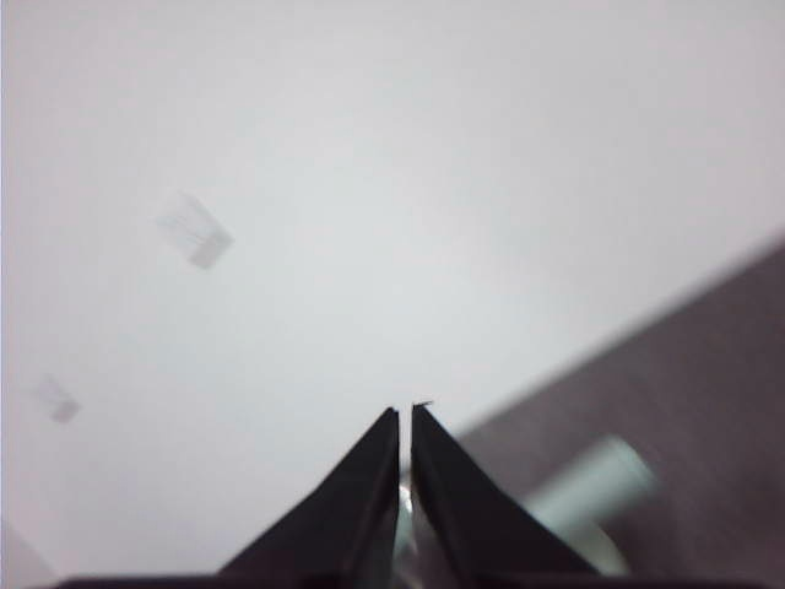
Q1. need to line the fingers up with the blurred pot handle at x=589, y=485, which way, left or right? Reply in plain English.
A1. For alignment with the blurred pot handle at x=589, y=485, the direction of travel is right.

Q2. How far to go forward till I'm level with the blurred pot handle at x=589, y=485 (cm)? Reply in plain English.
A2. The blurred pot handle at x=589, y=485 lies ahead of the gripper tips, along the gripper axis, by 15.8 centimetres.

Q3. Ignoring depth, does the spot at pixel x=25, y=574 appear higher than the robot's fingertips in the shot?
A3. No.

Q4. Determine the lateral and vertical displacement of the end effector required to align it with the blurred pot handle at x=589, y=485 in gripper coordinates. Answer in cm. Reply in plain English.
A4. The in-plane displacement from the gripper axis to the blurred pot handle at x=589, y=485 amounts to 10.9 centimetres right and 15.1 centimetres down.

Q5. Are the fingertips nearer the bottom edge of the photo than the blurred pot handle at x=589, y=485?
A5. No.

